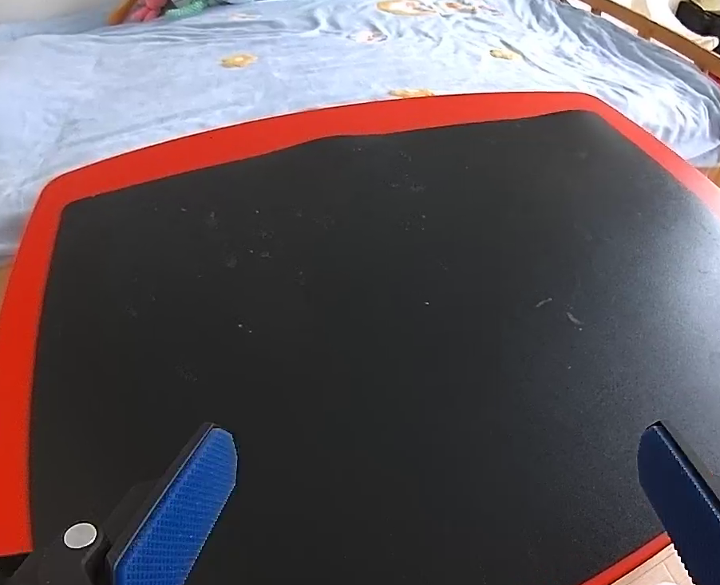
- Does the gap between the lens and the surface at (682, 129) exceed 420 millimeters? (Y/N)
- Y
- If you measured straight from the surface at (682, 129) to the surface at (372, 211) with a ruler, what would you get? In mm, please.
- around 696 millimeters
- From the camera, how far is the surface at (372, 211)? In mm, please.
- around 407 millimeters
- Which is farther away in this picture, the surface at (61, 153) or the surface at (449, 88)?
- the surface at (449, 88)
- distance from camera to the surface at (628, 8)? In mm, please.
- around 1008 millimeters
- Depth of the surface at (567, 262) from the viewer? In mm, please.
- around 363 millimeters
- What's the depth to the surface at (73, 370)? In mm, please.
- around 299 millimeters
